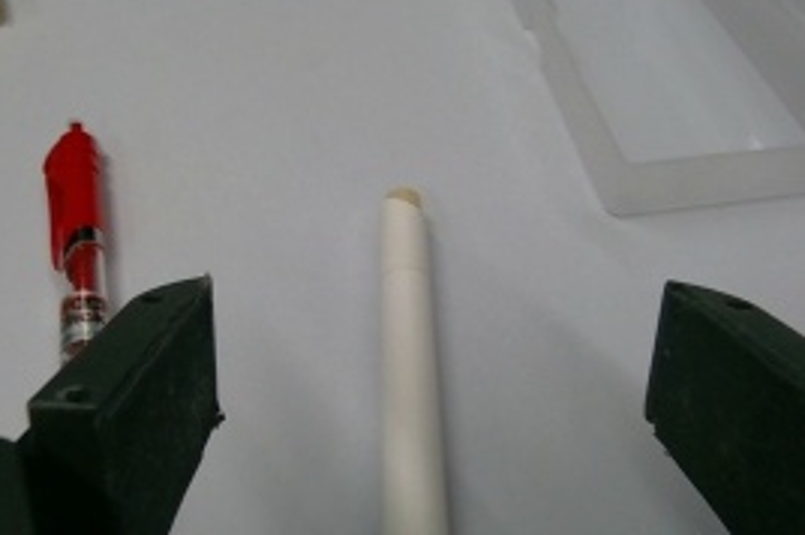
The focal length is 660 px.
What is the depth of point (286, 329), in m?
0.166
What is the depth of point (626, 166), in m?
0.170
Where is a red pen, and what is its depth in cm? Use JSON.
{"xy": [70, 166], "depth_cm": 19.5}
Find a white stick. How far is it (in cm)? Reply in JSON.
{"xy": [416, 506], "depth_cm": 12.9}
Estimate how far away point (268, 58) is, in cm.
23.7
